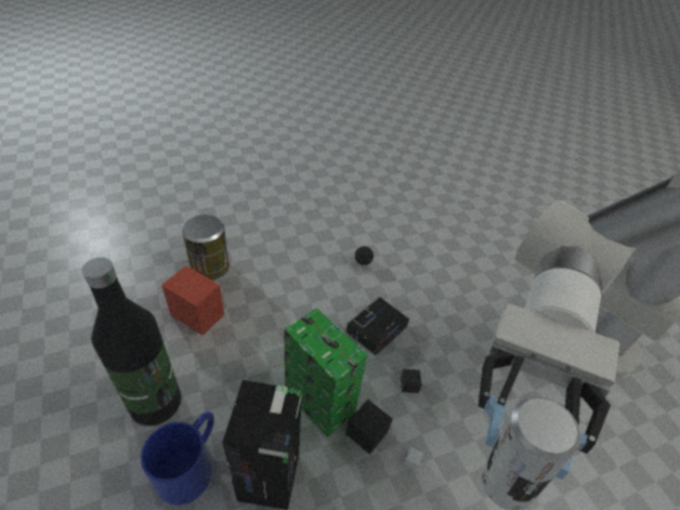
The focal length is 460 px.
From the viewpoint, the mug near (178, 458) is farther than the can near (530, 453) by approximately 0.286 m.
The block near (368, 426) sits 0.651 m from the camera.
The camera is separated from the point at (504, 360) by 0.477 m.
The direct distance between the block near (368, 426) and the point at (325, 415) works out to 0.064 m.
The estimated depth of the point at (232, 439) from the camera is 0.479 m.
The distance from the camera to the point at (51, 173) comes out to 1.072 m.
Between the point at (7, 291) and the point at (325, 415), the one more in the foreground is the point at (325, 415).
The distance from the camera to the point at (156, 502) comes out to 0.603 m.
